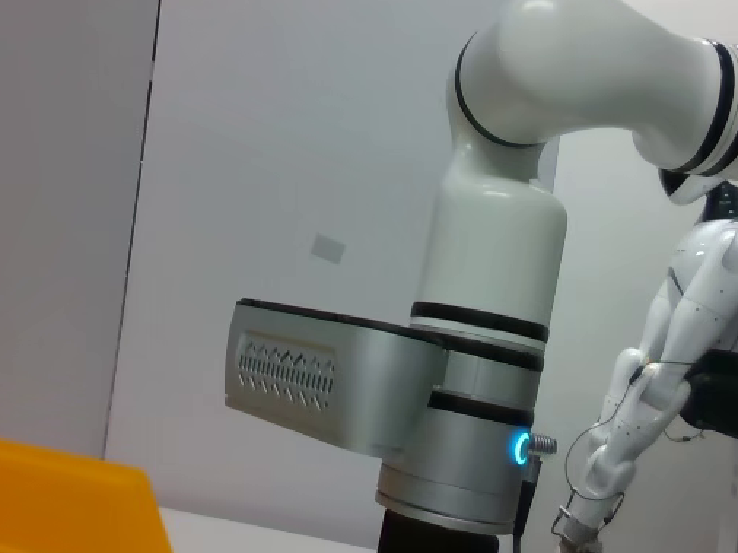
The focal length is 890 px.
### Given the yellow bin at 31,517 and pixel 603,165, return the one farther from the camera.
Pixel 603,165.

### If you measured from the camera, would pixel 185,359 or pixel 594,279 be closer?
Pixel 185,359.

### Give me the range from the camera to pixel 56,186. Report lengths in centimetres.
Around 75.7 cm.

### Estimate, in the real 3D scene, the distance from pixel 56,186 to pixel 295,254. Report lengths in centimetres.
Around 22.5 cm.

